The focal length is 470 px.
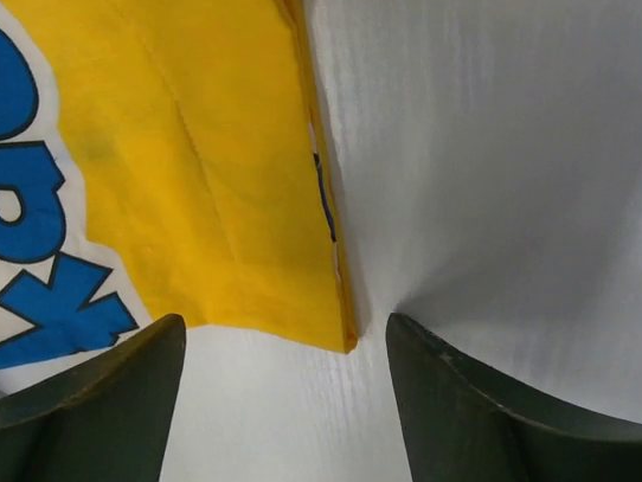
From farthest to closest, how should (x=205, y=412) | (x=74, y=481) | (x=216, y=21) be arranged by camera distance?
(x=205, y=412), (x=216, y=21), (x=74, y=481)

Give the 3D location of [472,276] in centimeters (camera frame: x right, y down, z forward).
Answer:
(4.0, 0.9, 12.4)

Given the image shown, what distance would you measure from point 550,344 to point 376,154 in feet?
0.221

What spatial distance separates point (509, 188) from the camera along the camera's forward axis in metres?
0.108

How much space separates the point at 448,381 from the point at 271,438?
0.492 ft

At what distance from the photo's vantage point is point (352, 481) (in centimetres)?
20.6

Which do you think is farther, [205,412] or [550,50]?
[205,412]

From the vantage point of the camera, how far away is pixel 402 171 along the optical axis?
118mm

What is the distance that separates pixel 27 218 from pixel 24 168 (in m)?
0.019

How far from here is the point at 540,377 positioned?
0.424 feet

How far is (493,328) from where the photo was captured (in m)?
0.129

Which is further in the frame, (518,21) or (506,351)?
(506,351)

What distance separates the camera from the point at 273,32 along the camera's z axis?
113 millimetres

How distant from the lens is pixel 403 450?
0.176 meters

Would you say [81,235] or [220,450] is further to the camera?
[220,450]

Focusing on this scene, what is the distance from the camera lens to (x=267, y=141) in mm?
131

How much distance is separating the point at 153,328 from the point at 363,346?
70mm

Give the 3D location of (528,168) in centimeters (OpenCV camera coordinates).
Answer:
(4.5, -1.6, 10.4)

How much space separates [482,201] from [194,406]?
0.199 metres

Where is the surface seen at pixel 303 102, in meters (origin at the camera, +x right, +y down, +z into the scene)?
(-0.004, -0.035, 0.119)

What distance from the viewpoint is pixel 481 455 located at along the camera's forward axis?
0.082 meters

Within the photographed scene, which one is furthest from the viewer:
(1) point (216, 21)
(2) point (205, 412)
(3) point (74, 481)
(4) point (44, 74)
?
(2) point (205, 412)

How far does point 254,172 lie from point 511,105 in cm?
7.3
